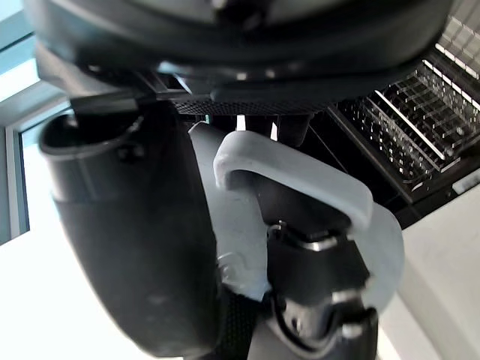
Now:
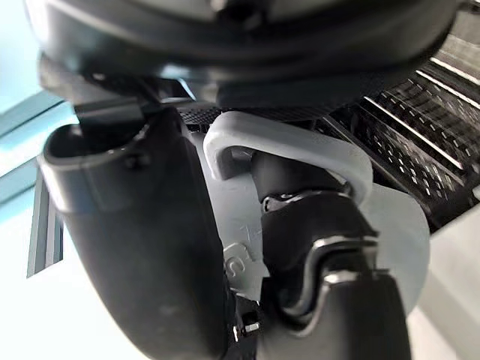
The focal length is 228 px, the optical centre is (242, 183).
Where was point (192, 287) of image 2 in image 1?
on the gripper
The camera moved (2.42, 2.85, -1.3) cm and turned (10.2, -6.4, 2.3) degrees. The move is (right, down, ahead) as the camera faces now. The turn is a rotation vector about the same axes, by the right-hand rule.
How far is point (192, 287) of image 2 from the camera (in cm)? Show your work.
Same point in image 1: it moves with the camera, so can't triangulate
Estimated depth ≈ 6.3 cm
